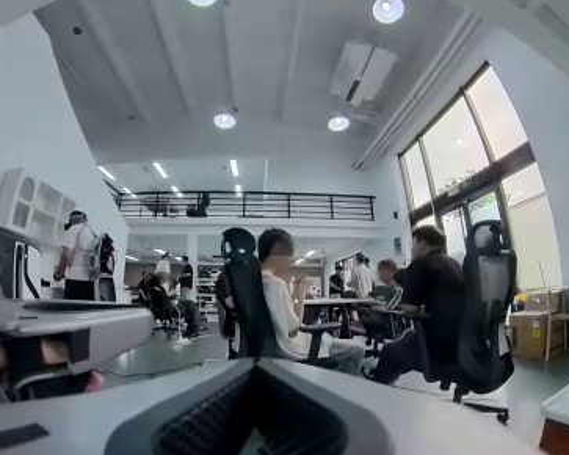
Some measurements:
### distance from camera to the surface at <83, 57>, in feet? Just the number.
12.1

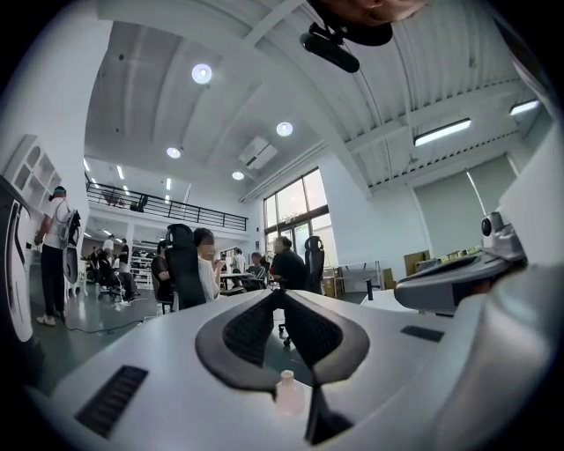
### distance from camera to the surface at <273, 171>, in feet? Just the number.
19.9

